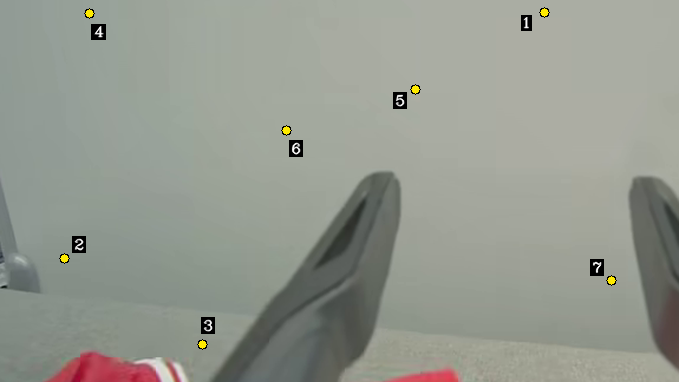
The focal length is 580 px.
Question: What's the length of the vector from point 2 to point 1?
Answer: The distance is about 69.5 centimeters.

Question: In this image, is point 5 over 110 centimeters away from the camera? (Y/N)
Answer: N

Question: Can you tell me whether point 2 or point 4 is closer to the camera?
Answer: The closer one is point 4.

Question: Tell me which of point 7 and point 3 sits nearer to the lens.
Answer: The closer one is point 3.

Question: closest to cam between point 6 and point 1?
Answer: Point 1, it seems.

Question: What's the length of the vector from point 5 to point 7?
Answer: The distance is about 29.2 centimeters.

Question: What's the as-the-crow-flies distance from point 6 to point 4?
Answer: Around 25.5 centimeters.

